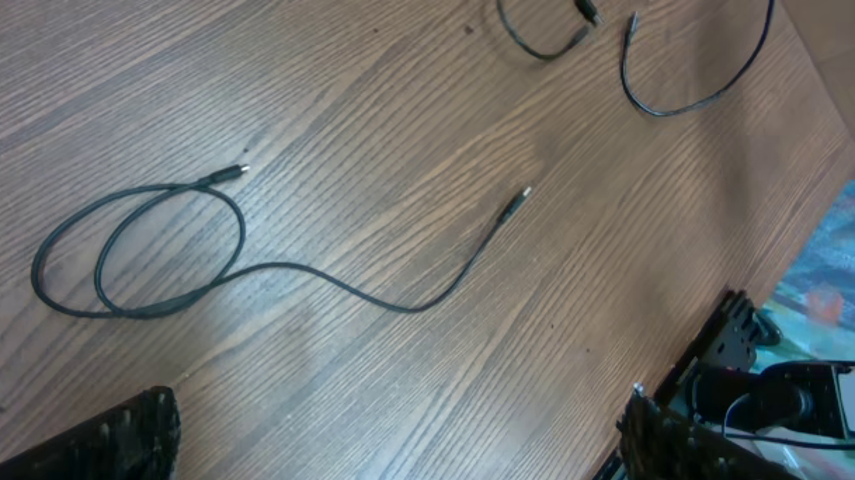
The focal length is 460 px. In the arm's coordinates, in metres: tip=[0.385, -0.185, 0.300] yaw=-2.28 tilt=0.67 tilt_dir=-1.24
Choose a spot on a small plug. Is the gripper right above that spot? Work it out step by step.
Small plug: at (522, 195)
Where the gripper would land: (268, 330)
Offset right in the image: about 0.252 m
Offset up in the image: about 0.137 m
Image right, in the arm's axes = (cos(yaw), sin(yaw)) = (cos(-2.28), sin(-2.28)) = (-0.651, -0.759)
Image up, in the arm's axes = (-sin(yaw), cos(yaw)) = (0.759, -0.651)
Move = offset right * image right + offset up * image up = 0.252 * (-0.651, -0.759) + 0.137 * (0.759, -0.651) = (-0.060, -0.280) m
Target = tip + move = (0.385, -0.185) + (-0.060, -0.280) = (0.325, -0.465) m
Length of the move = sqrt((-0.060)^2 + (-0.280)^2) = 0.286 m
Lined up (within 0.02 m)? 0.286 >= 0.02, so no
